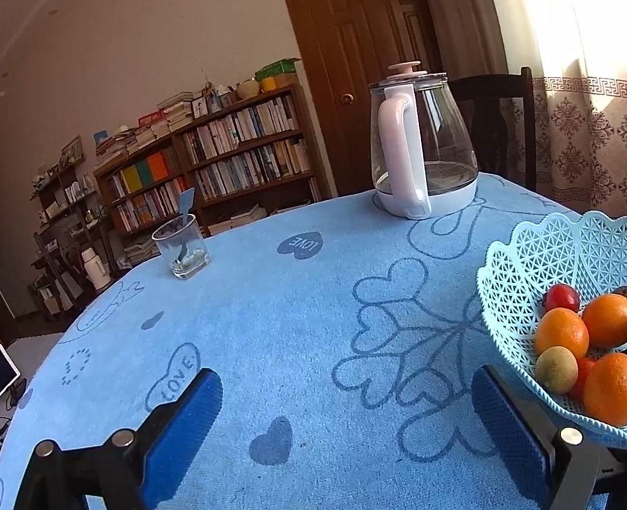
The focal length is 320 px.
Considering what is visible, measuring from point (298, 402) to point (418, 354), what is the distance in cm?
9.1

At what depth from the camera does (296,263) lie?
38.3 centimetres

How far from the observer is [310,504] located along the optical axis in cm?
13.6

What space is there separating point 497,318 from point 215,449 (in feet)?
0.683

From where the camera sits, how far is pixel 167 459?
0.068 m

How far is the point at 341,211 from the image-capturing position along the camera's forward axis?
1.628 ft

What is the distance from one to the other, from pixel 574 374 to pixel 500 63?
5.087ft

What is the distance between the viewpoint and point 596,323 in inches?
5.46

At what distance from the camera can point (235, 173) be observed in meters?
1.942

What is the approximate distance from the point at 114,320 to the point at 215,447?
0.306m

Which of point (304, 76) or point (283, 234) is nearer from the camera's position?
point (283, 234)

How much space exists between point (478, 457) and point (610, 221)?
8.97 inches

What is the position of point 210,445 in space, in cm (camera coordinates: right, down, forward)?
(-7.6, 13.0, 18.8)

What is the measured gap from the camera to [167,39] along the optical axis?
1.654 metres

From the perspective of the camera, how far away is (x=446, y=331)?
0.219 meters

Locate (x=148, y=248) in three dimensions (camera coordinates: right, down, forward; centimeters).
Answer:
(-125.1, -7.0, 219.9)

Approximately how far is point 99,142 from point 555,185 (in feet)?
9.089

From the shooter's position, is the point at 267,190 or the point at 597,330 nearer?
the point at 597,330

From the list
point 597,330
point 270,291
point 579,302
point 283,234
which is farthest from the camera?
point 283,234

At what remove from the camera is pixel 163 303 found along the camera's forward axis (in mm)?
395

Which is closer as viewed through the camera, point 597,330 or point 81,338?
point 597,330

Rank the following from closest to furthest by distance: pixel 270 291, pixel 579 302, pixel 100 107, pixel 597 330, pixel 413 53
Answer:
1. pixel 597 330
2. pixel 579 302
3. pixel 270 291
4. pixel 413 53
5. pixel 100 107

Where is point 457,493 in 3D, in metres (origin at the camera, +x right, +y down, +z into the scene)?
(0.070, 0.119, 0.115)
